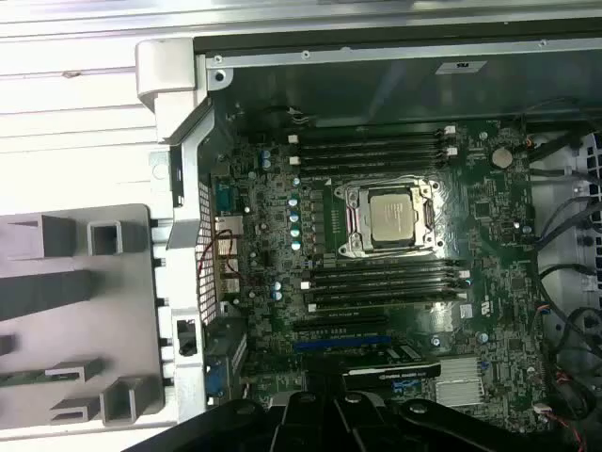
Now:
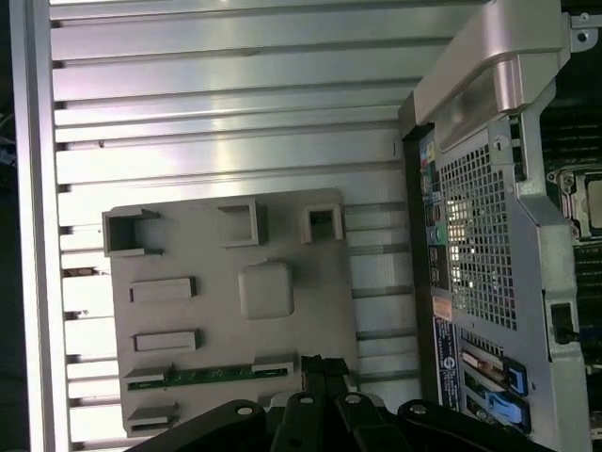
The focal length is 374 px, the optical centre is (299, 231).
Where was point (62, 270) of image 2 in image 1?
out of view
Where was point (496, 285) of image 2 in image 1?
hidden
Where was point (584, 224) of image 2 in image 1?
[366, 237]
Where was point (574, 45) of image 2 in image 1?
[211, 84]
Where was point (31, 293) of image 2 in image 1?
out of view
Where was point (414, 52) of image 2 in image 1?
hidden
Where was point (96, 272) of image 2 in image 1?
out of view
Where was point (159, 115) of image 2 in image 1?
out of view
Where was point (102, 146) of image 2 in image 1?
out of view
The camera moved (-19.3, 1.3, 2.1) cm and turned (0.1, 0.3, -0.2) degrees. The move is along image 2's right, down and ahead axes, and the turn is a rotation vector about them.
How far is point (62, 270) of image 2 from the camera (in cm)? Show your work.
In image 1: out of view, so can't triangulate
Depth ≈ 34.5 cm
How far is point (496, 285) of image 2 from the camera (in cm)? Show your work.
In image 1: hidden, so can't triangulate
Depth ≈ 22.7 cm
